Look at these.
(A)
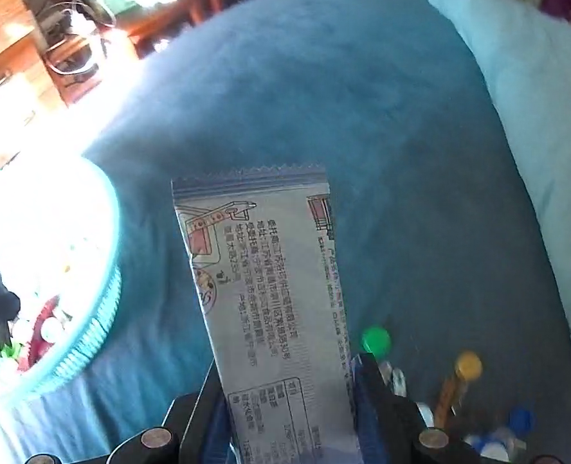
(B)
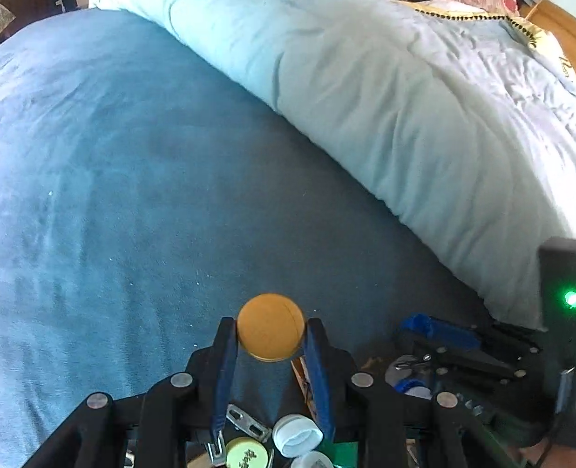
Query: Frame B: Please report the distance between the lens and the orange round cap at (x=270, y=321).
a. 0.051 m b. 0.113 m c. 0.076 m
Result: b
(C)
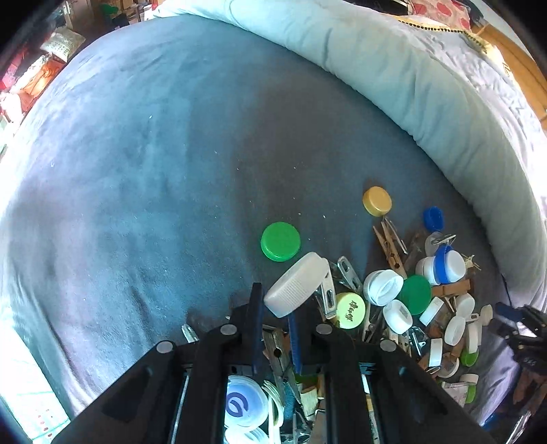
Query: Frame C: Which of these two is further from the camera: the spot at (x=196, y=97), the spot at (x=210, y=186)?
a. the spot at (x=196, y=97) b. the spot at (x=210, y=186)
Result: a
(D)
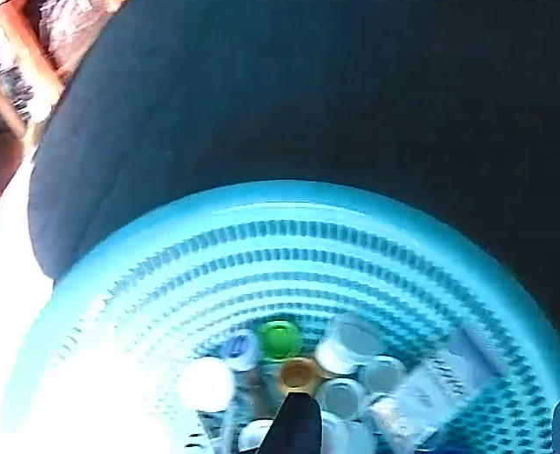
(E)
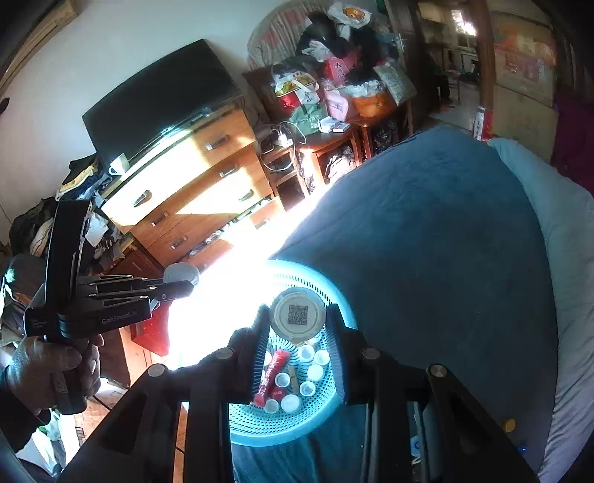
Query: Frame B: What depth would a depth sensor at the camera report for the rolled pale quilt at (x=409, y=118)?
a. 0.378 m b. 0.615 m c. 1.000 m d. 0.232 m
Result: d
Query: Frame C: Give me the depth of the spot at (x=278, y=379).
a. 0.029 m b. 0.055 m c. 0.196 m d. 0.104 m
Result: d
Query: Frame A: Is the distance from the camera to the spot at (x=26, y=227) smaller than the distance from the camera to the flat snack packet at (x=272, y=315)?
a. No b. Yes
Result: a
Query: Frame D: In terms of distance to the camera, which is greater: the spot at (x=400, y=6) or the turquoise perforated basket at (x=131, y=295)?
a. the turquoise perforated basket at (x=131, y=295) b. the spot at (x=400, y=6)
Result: b
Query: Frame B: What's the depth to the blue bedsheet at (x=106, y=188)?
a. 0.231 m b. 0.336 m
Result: a
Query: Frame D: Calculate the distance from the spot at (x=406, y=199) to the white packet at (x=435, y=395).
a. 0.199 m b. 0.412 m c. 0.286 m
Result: a
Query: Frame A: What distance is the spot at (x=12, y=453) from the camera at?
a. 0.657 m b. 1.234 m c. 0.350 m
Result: c
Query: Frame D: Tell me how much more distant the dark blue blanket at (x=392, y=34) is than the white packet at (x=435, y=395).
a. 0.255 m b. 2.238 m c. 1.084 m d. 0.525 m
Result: a
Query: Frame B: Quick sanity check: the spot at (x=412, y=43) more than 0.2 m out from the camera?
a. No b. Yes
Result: b
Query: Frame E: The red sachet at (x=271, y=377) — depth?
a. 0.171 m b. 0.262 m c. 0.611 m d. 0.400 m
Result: d
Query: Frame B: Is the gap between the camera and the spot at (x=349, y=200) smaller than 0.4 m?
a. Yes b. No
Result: a
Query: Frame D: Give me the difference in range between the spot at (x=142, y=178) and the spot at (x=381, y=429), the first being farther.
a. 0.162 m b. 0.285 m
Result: a
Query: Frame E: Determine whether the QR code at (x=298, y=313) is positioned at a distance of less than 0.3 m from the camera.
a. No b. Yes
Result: b
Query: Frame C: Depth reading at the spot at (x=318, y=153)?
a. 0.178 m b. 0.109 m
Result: a
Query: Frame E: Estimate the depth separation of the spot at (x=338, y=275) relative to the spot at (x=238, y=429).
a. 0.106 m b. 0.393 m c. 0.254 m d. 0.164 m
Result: c
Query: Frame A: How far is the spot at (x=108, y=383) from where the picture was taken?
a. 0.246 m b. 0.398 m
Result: b
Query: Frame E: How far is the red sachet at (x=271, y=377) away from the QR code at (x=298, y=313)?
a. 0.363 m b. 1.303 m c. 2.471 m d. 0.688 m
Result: a
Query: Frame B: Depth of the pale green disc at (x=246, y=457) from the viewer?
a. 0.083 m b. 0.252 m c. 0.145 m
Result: c
